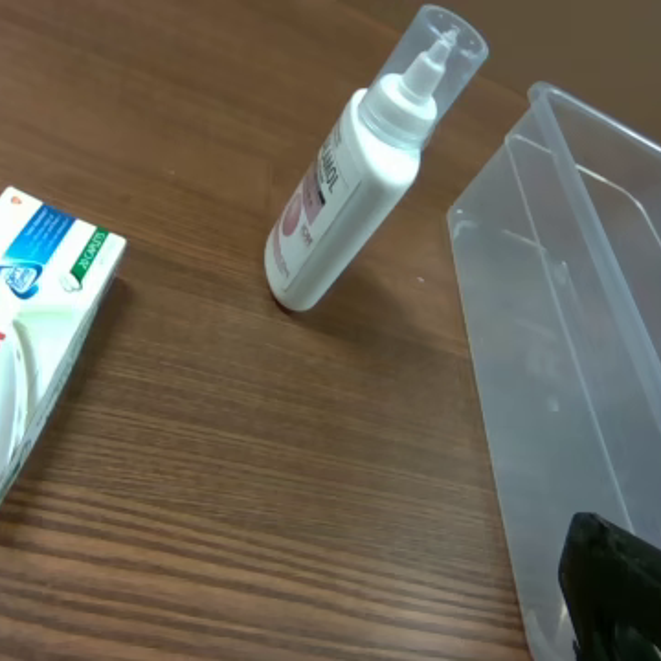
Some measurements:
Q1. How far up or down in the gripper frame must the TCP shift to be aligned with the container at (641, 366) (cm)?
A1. It's 4.1 cm down.

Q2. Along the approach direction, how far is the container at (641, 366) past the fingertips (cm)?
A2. 13.0 cm in the pointing direction.

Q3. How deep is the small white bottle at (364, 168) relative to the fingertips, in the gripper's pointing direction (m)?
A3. Roughly 0.166 m ahead of the tips.

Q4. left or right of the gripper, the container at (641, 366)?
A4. Easy: right.

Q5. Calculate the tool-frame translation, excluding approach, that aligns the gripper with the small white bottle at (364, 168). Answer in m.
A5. Go 0.034 m right and 0.027 m up.

